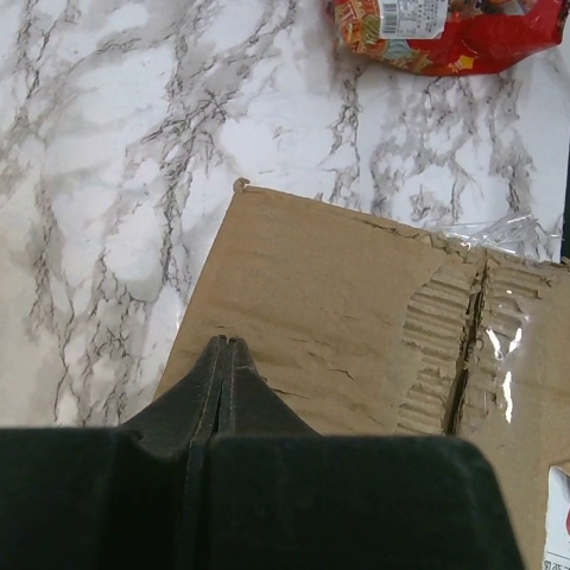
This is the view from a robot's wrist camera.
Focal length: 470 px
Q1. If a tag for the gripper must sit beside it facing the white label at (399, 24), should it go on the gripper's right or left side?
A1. right

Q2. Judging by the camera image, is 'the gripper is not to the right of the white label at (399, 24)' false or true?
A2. true

